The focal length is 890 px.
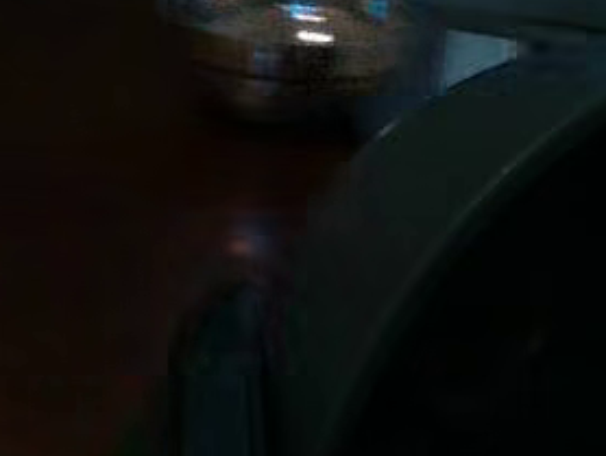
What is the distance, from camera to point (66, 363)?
0.337 meters

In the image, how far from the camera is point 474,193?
0.068 meters

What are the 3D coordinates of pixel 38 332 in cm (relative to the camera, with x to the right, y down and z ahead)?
(-10.8, 4.3, 35.0)

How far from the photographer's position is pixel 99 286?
0.385 meters

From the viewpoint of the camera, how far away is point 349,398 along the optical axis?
6.8 centimetres

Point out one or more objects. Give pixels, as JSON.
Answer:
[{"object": "dark bowl", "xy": [561, 398]}, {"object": "steel bowl", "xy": [301, 46]}]

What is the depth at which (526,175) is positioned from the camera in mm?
69

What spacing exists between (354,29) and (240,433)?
1.766 ft

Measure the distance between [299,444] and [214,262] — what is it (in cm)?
34.8

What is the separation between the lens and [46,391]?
0.323 metres

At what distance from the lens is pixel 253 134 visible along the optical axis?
553 millimetres

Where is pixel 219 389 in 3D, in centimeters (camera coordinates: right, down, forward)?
(-0.8, 1.4, 7.9)

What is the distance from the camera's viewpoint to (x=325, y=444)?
69 millimetres
